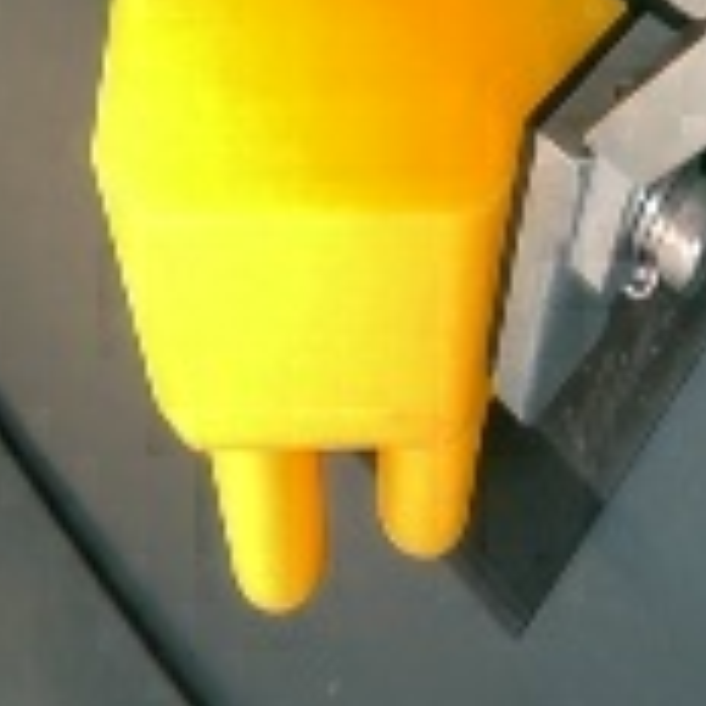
(1) Of the two, the spot at column 45, row 264 and the spot at column 581, row 398, which is closest to the camera? Format: JSON
Solution: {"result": "spot at column 581, row 398"}
(2) Under 26 centimeters from the camera, the spot at column 15, row 179? Format: JSON
Solution: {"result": false}
(3) camera distance: the spot at column 435, row 307 less than the spot at column 76, row 130? Format: JSON
Solution: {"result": true}
(4) Depth estimate for the spot at column 51, row 587, please. Give it in centimetres. Format: JSON
Solution: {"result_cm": 36.0}
